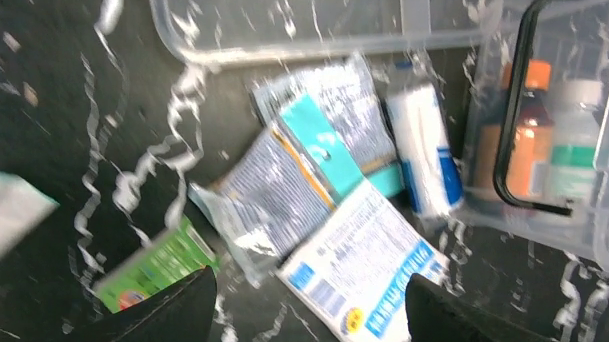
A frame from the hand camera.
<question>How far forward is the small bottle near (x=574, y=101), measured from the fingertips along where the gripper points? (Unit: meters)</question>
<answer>Still 0.150m.</answer>
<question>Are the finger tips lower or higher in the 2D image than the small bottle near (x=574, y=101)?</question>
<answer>The finger tips are lower in the 2D image.</answer>
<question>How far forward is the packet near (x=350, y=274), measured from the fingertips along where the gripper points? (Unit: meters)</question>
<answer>Still 0.061m.</answer>
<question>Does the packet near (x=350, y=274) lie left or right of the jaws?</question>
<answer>Right, judging by the image.</answer>
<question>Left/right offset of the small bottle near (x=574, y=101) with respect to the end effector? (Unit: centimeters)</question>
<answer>17.4cm to the right, more or less.</answer>
